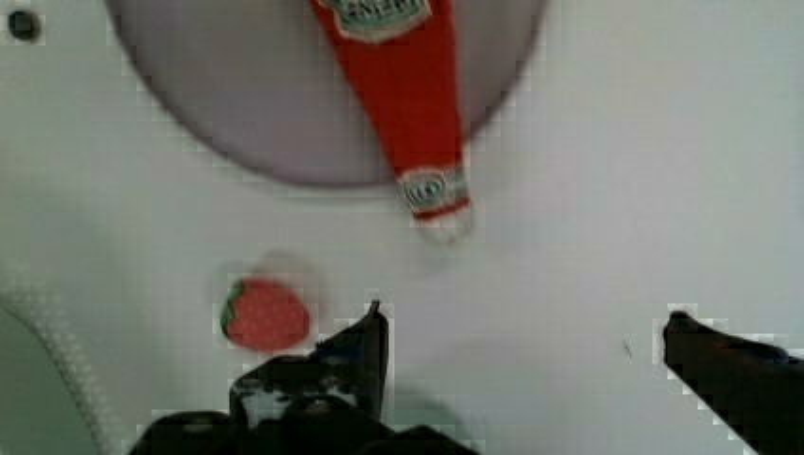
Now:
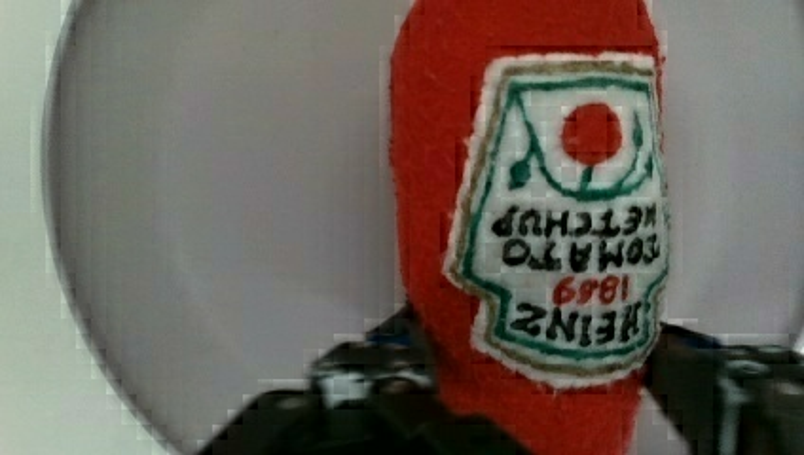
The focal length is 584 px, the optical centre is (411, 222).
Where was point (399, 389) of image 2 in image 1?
on the gripper
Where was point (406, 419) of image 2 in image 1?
on the gripper
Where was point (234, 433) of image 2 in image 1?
on the gripper
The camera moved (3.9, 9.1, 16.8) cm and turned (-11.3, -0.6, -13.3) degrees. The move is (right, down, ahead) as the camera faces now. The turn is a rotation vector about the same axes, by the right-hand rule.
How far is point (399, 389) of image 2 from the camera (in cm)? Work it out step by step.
Match in image 1: it moves with the camera, so can't triangulate
Depth by eye ≈ 10.8 cm
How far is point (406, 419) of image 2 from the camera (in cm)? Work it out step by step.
Match in image 1: it moves with the camera, so can't triangulate
Depth by eye ≈ 9.7 cm
